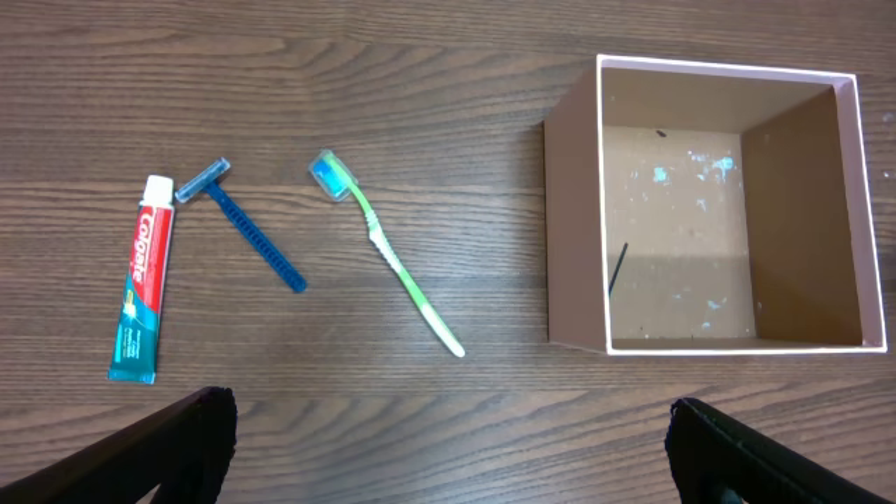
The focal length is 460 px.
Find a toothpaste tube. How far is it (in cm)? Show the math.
Position in the image: (132, 368)
Edge pixels: (131, 379), (155, 175)
Size in the image = √((155 − 131)² + (379 − 175)²) = 205 px
Physical size ≈ 14.4 cm
Depth = focal length × physical size / size in the image = 460 × 14.4 / 205 = 32.3 cm
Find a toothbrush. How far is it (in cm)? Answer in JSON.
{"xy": [328, 168], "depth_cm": 34.3}
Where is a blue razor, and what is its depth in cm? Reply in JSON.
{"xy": [203, 182], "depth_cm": 32.8}
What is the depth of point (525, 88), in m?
0.386
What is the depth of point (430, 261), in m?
0.357
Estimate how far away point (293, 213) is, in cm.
34.8
